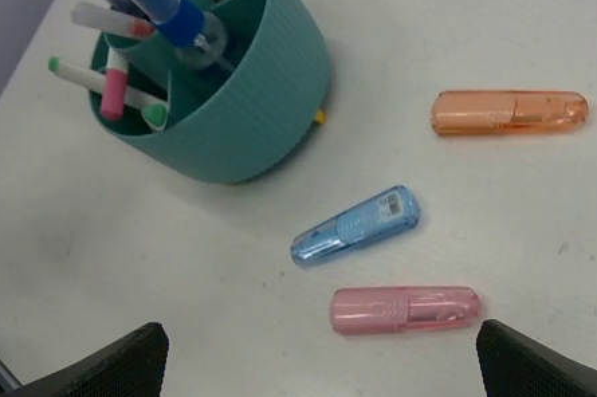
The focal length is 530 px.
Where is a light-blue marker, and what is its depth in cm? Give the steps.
Location: (357, 225)
Endpoints: (291, 255), (416, 201)
Apparent size = sqrt((416 - 291)^2 + (255 - 201)^2) = 136 px
True size ≈ 8.5 cm
Depth = focal length * true size / apparent size = 530 * 8.5 / 136 = 33.1 cm
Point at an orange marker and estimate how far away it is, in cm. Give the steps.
Location: (509, 111)
Endpoints: (431, 113), (588, 113)
Apparent size = 588 - 431 = 157 px
True size ≈ 8.5 cm
Depth = focal length * true size / apparent size = 530 * 8.5 / 157 = 28.7 cm
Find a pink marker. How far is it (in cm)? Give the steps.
Location: (405, 309)
Endpoints: (330, 312), (481, 307)
Apparent size = sqrt((481 - 330)^2 + (312 - 307)^2) = 151 px
True size ≈ 8.5 cm
Depth = focal length * true size / apparent size = 530 * 8.5 / 151 = 29.8 cm
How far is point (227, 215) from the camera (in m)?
0.387
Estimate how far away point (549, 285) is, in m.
0.269
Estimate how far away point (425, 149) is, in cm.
32.5
